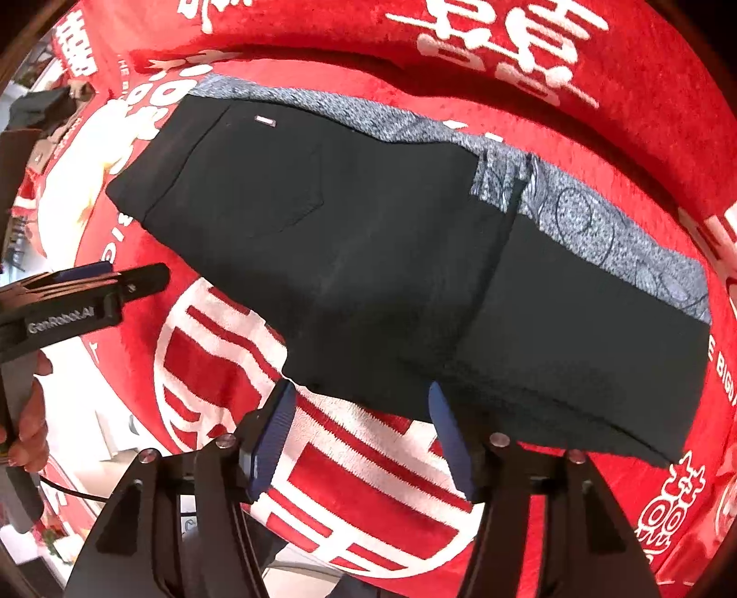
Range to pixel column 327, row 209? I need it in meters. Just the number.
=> 0.191
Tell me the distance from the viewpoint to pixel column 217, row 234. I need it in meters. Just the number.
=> 0.196
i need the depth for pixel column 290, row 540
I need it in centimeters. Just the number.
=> 18.7
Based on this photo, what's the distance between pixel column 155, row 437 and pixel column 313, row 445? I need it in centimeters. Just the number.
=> 19.3
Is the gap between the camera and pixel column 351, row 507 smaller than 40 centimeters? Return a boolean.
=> true
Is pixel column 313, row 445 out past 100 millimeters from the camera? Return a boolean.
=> true
